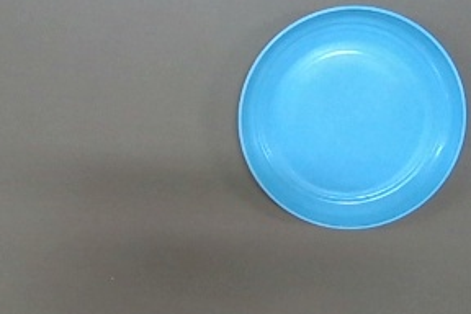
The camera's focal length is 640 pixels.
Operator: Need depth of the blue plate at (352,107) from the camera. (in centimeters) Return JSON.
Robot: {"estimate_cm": 56.5}
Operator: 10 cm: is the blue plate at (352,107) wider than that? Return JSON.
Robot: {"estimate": true}
